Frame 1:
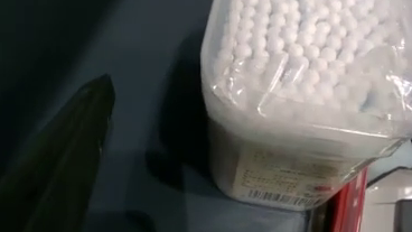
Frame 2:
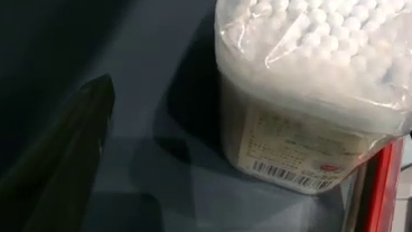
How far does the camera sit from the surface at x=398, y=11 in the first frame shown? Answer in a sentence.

The surface at x=398, y=11 in the first frame shown sits 4 inches from the camera.

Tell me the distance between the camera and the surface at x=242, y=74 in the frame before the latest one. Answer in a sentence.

The range from the camera to the surface at x=242, y=74 in the frame before the latest one is 4 inches.

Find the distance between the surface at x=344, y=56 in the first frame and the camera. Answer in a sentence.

The z-distance from the camera to the surface at x=344, y=56 in the first frame is 3 inches.

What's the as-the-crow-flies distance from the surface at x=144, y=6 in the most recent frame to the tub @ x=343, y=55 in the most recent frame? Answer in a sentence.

The straight-line distance between the surface at x=144, y=6 in the most recent frame and the tub @ x=343, y=55 in the most recent frame is 6 inches.

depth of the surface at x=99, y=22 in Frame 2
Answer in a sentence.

Measured from the camera, the surface at x=99, y=22 in Frame 2 is 8 inches away.

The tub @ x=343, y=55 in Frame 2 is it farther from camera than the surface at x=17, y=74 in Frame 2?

no

